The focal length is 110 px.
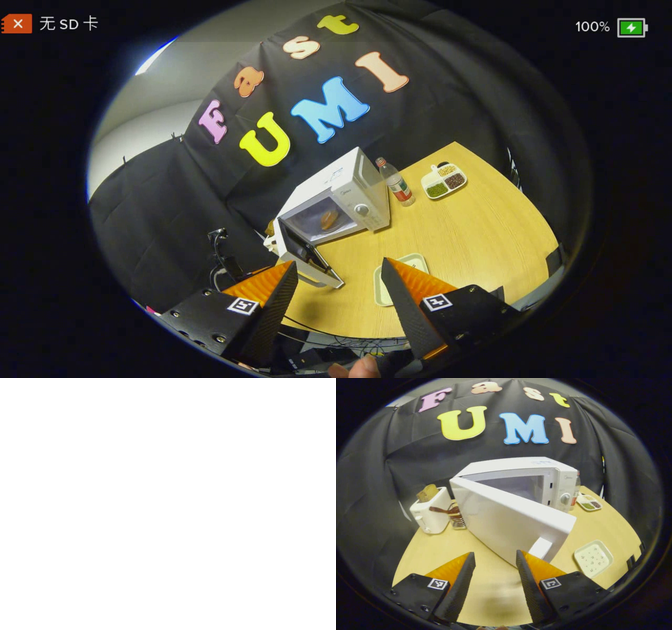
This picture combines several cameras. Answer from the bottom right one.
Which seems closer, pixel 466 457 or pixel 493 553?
pixel 493 553

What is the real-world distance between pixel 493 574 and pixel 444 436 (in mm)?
875

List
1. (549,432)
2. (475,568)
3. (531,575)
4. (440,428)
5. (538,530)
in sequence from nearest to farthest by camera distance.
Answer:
(531,575) → (538,530) → (475,568) → (440,428) → (549,432)

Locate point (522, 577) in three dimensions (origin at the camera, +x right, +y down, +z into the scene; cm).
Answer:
(2.2, 9.1, 9.7)

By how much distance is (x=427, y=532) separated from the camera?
1.420ft

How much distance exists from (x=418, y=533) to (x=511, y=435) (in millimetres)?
915

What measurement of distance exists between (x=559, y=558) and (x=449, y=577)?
363mm

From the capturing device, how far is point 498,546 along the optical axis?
296 millimetres

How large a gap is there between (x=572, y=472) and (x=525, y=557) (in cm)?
36.3

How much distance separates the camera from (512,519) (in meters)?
0.19

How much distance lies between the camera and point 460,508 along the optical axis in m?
0.38

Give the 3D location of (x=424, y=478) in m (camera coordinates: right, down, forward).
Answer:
(-0.566, -0.216, 0.635)

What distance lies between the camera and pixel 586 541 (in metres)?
0.34

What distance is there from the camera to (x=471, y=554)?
125 mm

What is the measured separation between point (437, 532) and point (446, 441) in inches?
25.41

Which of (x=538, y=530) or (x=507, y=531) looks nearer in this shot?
(x=538, y=530)

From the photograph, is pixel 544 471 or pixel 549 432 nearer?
pixel 544 471

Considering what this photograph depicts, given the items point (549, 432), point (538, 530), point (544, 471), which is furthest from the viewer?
point (549, 432)

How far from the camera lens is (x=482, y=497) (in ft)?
0.75

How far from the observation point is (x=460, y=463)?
2.215 feet

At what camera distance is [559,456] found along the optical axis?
2.500 ft

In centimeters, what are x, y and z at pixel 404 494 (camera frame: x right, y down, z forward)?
(-78.1, -9.1, 62.3)

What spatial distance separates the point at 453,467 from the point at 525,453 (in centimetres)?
52.2
